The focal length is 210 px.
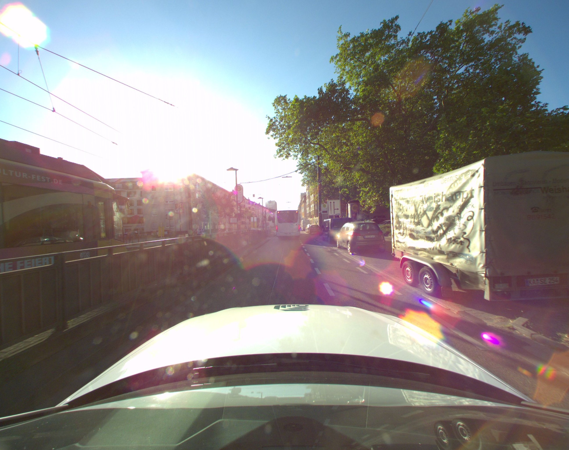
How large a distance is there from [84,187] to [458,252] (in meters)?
8.99

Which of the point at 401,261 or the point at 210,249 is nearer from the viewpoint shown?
the point at 401,261

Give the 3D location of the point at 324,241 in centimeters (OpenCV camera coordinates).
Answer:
(315, 155, 1848)

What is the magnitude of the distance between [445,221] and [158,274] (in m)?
5.92

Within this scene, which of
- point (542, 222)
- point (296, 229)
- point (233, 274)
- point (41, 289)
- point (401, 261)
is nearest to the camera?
point (41, 289)

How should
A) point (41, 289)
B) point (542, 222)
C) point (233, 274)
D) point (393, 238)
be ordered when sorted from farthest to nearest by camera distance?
point (233, 274)
point (393, 238)
point (542, 222)
point (41, 289)

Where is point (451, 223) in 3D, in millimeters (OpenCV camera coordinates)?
(2994, 1, 3916)

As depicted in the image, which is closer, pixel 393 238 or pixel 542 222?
pixel 542 222

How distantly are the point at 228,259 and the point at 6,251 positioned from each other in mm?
5694

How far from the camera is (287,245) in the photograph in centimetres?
1570

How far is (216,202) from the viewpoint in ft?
113

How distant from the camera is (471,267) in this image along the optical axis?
3570 millimetres

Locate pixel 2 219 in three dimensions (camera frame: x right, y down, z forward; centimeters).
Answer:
(-548, -8, 408)

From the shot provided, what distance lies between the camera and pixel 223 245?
897 cm

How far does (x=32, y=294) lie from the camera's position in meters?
2.35

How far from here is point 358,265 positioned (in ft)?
25.8

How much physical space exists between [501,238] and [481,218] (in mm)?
428

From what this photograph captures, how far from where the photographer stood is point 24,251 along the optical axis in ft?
14.4

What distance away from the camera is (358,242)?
10.2 metres

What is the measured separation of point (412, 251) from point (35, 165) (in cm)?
901

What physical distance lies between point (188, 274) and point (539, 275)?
22.8 feet

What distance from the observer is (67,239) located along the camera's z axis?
18.4 ft
